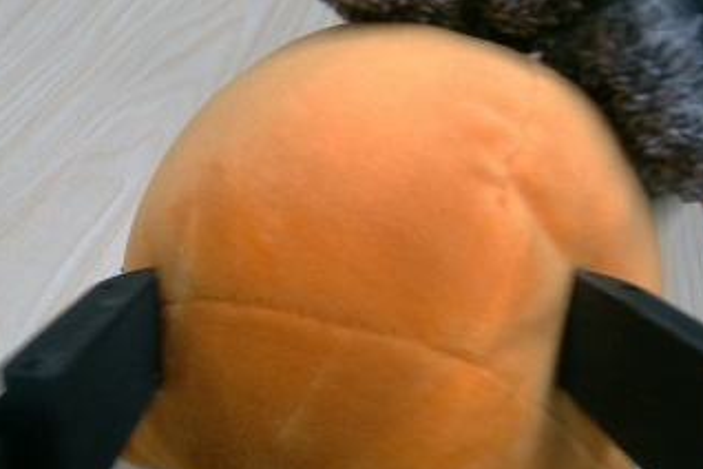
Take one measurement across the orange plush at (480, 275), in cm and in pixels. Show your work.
True size ≈ 9.7 cm
Edge pixels: (160, 275), (659, 275)
Size in pixels = 659 − 160 = 499 px
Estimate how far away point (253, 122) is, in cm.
8.4
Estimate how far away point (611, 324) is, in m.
0.076
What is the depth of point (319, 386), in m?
0.079
